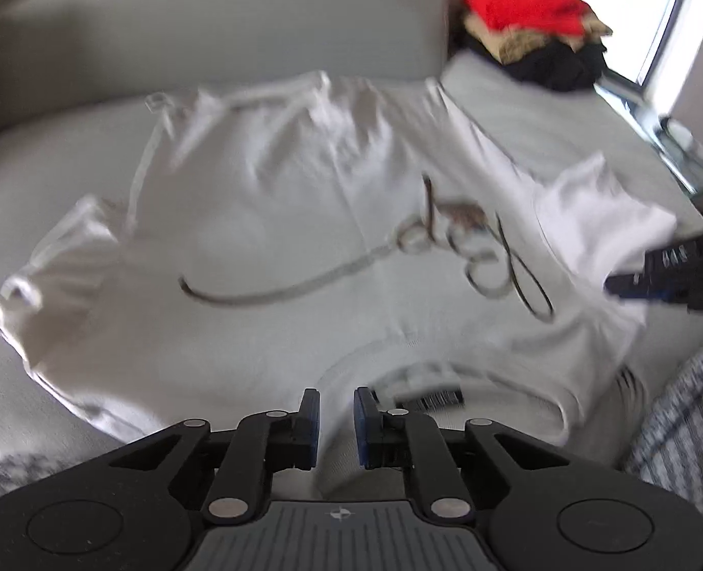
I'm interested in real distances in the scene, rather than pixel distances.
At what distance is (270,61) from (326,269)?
426mm

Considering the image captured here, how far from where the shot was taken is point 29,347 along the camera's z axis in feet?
0.54

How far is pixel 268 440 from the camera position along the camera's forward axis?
8.7cm

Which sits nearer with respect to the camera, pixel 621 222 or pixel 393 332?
pixel 393 332

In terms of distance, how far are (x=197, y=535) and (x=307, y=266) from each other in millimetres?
217

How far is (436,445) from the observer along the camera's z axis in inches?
3.27

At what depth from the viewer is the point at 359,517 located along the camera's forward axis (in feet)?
0.19

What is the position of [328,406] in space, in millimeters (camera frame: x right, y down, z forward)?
(-11, 59, 180)

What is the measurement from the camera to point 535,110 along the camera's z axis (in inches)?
16.89

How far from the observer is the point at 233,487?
0.06 m

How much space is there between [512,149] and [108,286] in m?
0.44

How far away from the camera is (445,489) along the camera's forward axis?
0.211ft

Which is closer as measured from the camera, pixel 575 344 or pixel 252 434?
pixel 252 434

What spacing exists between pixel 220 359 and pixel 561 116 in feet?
1.62

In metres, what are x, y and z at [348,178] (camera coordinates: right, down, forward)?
(-0.003, -0.100, 0.345)

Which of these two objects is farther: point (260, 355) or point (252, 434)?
point (260, 355)

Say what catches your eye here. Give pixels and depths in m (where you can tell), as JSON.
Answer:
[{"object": "white T-shirt", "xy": [288, 213], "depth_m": 0.301}, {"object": "padded backrest", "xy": [196, 24], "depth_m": 0.444}, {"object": "bright window", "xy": [635, 3]}]

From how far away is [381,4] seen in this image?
48.5 centimetres
